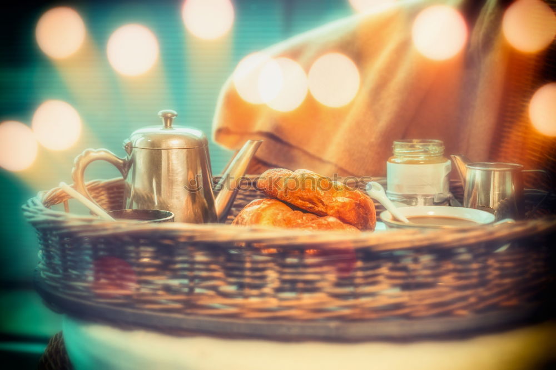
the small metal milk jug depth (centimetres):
97
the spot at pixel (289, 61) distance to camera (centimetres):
136
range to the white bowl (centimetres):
96
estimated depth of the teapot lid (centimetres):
99
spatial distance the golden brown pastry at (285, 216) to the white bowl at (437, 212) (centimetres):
18
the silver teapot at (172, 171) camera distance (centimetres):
98
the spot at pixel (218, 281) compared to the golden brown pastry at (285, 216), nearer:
spot at pixel (218, 281)
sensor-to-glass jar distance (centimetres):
104
